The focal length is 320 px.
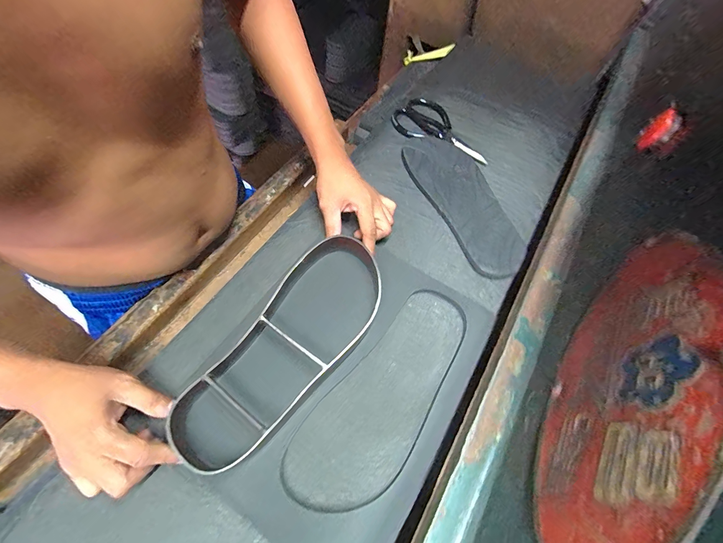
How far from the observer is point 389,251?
18.21 inches

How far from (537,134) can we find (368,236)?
0.43m

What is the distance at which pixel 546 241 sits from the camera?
14.93 inches

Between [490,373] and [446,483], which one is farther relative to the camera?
[490,373]

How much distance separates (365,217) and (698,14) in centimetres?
62.8

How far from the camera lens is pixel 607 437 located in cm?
17.3

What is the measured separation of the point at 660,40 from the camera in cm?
60.0

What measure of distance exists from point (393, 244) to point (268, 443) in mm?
298

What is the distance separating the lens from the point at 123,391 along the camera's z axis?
1.033 feet

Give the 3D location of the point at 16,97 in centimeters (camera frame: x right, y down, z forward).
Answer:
(-19.5, -9.8, 17.8)

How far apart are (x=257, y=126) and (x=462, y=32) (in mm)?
1102

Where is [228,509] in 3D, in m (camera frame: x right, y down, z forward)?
(-0.132, 0.236, 0.313)

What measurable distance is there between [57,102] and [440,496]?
38.3cm

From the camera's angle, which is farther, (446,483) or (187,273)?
(187,273)

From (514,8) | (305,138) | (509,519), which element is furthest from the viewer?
(514,8)

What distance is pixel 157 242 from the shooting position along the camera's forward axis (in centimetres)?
35.2

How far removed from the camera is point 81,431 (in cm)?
28.3

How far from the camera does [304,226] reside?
0.47 metres

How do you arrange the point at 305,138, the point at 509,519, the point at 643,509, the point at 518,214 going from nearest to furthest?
the point at 643,509, the point at 509,519, the point at 305,138, the point at 518,214

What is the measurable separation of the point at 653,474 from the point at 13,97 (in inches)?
14.87

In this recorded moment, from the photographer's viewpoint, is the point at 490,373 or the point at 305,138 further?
the point at 305,138

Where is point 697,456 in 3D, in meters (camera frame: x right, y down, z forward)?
(0.137, 0.075, 0.129)

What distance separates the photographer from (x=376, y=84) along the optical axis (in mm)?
1232
